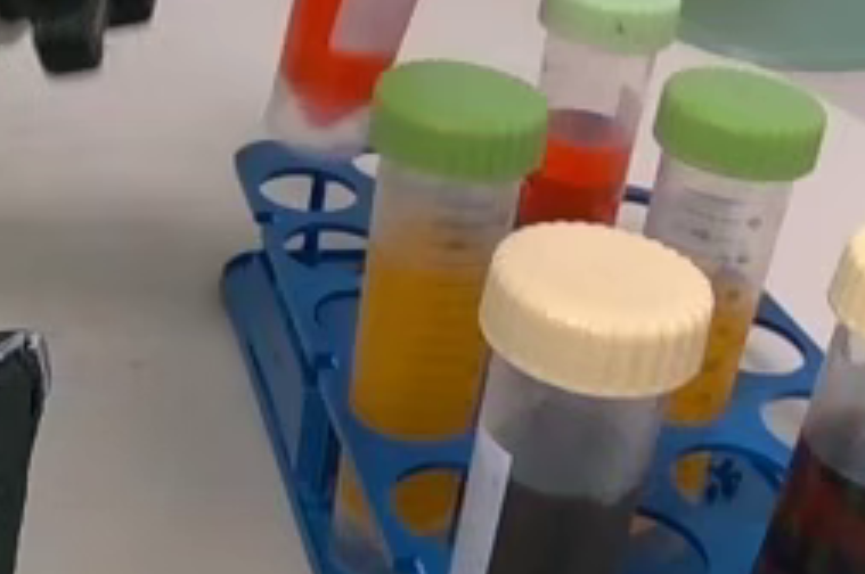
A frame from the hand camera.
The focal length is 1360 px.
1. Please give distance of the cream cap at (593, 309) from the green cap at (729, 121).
9.3 cm.
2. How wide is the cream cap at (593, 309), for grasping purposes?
3.2 cm.
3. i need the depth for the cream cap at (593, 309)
19.2 cm.
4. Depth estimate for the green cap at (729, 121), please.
26.7 cm.
